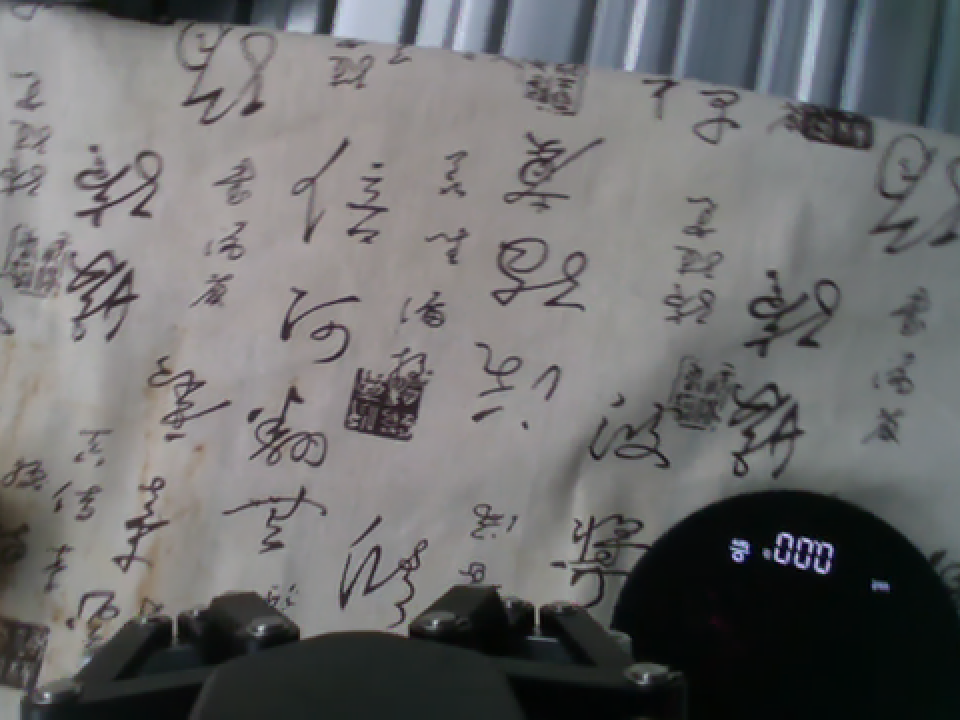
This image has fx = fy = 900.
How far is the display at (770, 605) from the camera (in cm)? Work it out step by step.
Real span ≈ 13.5 cm
Edges: (617, 605), (953, 605)
Span in pixels = 953 - 617 = 336 px
Distance from the camera = focal length · real span / span in pixels = 900 · 13.5 / 336 = 36.2 cm
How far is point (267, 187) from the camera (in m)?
0.414
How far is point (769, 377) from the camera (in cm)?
39.4
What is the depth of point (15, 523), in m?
0.410
